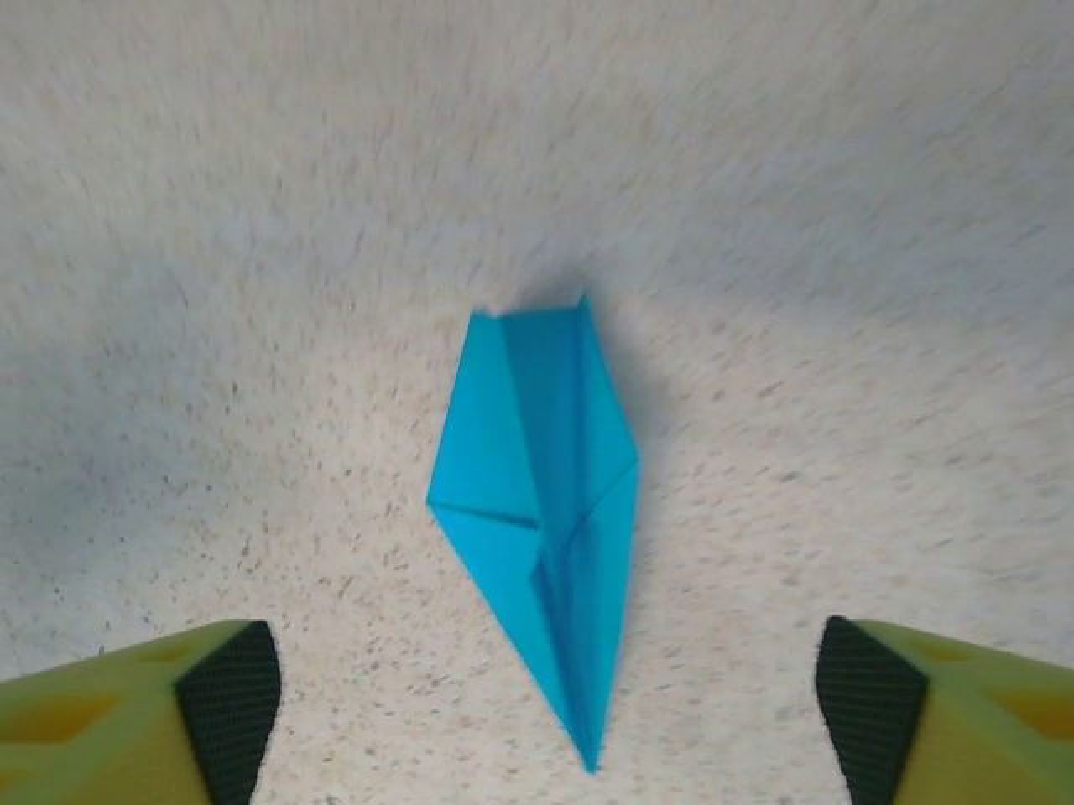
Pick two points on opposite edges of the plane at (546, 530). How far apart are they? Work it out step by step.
Real size ≈ 8.6 cm
Opposite edges: (437, 521), (633, 538)
Size in the image = √((633 - 437)² + (538 - 521)²) = 197 px
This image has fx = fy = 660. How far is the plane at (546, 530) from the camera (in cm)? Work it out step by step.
Depth = focal length · real size / size in the image = 660 · 8.6 / 197 = 28.8 cm
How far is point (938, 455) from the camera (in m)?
0.278
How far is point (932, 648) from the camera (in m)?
0.078
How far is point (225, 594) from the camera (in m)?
0.313
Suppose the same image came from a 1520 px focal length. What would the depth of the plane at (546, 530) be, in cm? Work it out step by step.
Depth = focal length · real size / size in the image = 1520 · 8.6 / 197 = 66.4 cm
